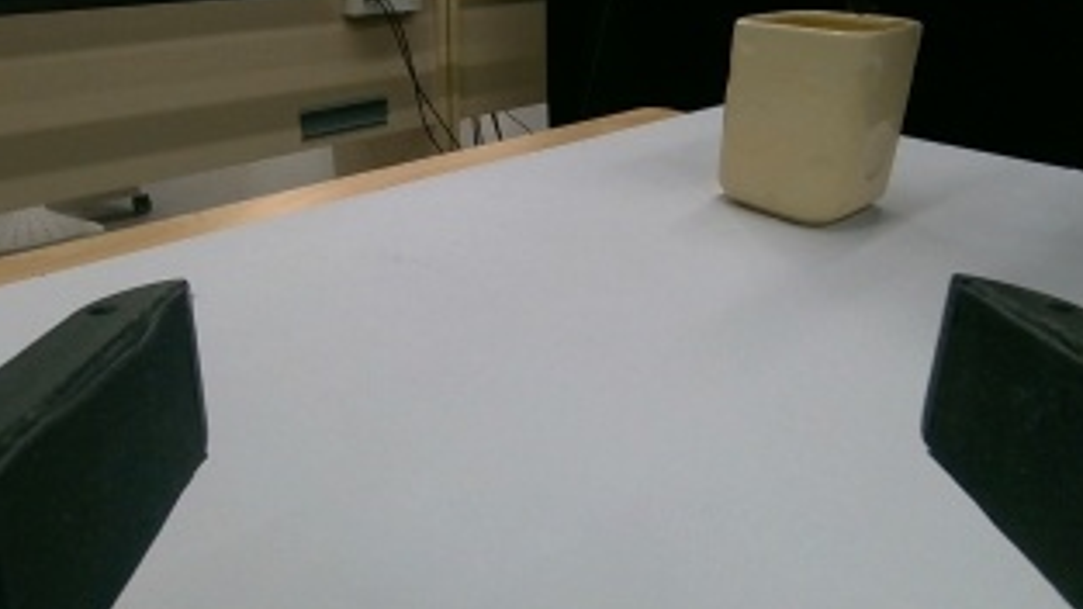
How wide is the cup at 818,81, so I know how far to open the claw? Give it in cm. roughly 9.5 cm
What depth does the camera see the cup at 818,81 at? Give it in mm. The camera is 394 mm from the cup at 818,81.
